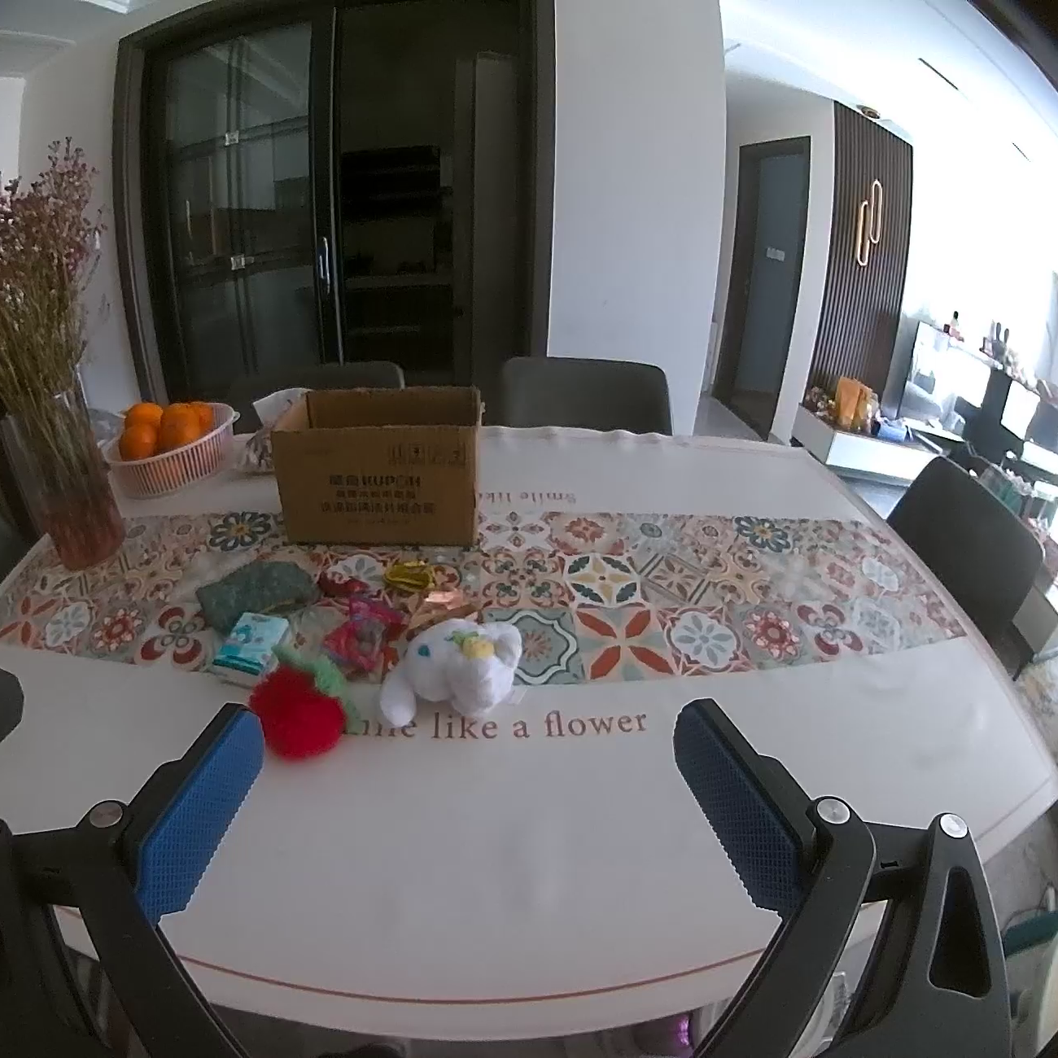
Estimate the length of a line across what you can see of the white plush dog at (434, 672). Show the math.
True size: about 10.9 cm
Edge pixels: (384, 678), (520, 662)
Size in the image = sqrt((520 - 384)^2 + (678 - 662)^2) = 137 px
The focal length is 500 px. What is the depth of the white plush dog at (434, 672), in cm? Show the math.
Distance from the camera = focal length * true size / size in the image = 500 * 10.9 / 137 = 39.8 cm
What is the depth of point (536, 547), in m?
0.60
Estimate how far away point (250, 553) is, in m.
0.59
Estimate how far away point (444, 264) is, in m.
1.67
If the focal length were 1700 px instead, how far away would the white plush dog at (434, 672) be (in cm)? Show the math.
Distance from the camera = focal length * true size / size in the image = 1700 * 10.9 / 137 = 135.3 cm
